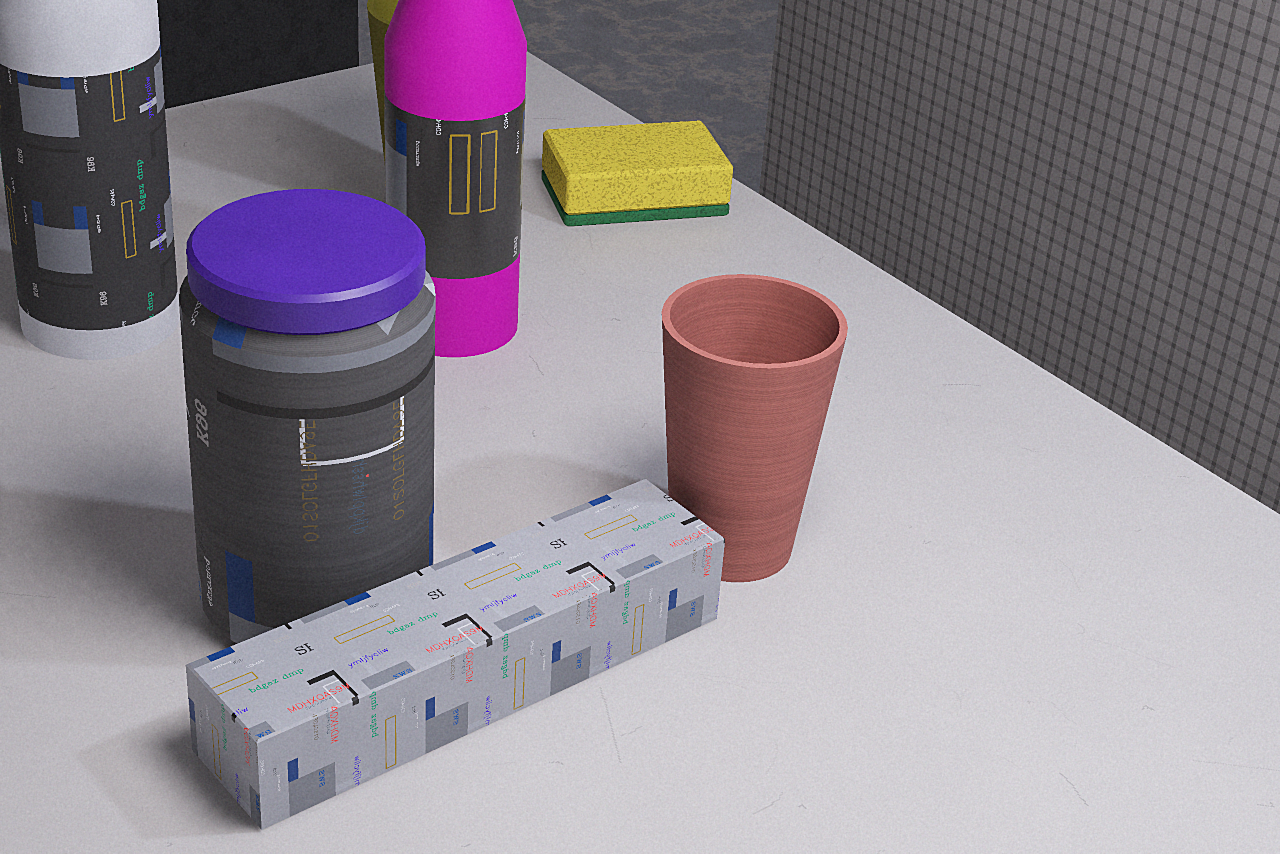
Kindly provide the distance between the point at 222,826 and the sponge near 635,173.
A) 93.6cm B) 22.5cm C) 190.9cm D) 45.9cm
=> D)
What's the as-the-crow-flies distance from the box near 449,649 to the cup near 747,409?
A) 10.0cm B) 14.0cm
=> B)
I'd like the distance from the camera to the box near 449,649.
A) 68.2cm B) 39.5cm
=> A)
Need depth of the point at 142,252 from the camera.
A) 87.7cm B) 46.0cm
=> A)
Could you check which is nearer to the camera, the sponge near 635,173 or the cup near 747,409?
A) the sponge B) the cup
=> B)
